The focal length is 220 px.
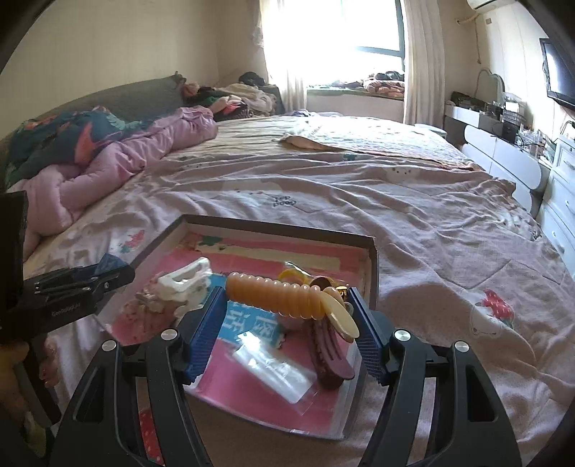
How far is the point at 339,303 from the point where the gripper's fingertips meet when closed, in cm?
3.9

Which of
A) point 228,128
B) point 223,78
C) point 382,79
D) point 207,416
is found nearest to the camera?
point 207,416

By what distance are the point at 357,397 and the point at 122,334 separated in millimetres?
259

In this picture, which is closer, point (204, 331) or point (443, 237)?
point (204, 331)

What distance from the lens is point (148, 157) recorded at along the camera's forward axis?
785mm

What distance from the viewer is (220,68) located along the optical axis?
7.467ft

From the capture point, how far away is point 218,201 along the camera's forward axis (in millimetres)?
442

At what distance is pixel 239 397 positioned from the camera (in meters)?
0.150

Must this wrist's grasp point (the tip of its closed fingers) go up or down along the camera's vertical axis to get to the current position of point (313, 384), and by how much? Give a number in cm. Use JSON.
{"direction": "down", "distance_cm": 8.7}

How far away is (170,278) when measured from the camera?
215 millimetres

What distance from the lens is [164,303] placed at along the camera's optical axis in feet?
0.690

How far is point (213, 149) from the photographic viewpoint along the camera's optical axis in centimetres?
85.6

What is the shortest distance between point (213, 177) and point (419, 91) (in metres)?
2.501

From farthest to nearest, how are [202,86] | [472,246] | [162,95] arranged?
1. [202,86]
2. [162,95]
3. [472,246]

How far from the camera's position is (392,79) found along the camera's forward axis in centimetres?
196.2

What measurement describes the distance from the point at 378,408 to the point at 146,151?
106.5 centimetres

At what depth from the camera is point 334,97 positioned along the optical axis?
2.264m

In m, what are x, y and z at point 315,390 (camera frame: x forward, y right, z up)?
(0.152, 0.025, -0.131)

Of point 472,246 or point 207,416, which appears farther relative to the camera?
point 472,246

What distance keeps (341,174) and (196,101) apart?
6.519 ft

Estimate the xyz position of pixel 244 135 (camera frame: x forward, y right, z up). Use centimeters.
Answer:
(103.2, -21.0, 50.9)

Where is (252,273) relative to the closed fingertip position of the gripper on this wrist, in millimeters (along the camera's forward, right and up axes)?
(146, -43, -11)

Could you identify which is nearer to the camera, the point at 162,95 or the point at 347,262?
the point at 347,262

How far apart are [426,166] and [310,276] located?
0.516 m

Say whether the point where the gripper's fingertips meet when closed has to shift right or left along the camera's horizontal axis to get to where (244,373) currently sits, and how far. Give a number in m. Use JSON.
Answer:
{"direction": "left", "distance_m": 0.039}

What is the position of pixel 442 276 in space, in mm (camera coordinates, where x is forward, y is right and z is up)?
(225, 200, -52)

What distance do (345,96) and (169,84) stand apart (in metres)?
1.978
